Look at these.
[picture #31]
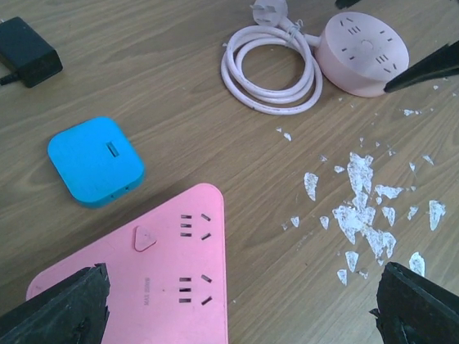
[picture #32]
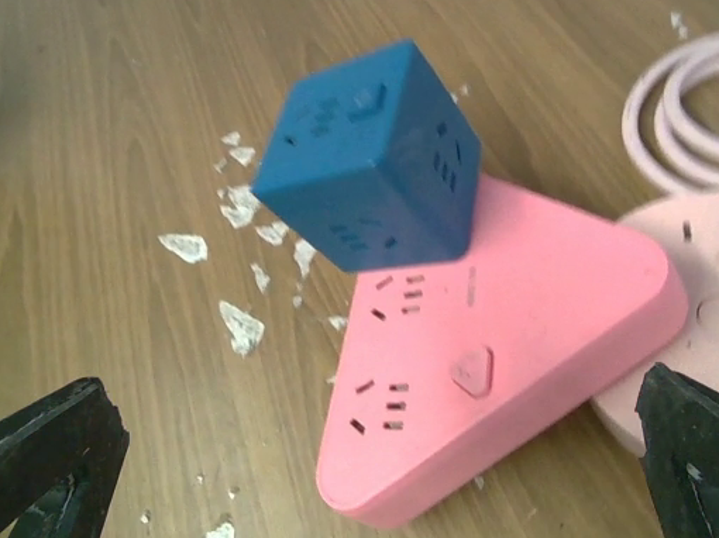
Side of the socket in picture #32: right.
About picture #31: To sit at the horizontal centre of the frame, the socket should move right.
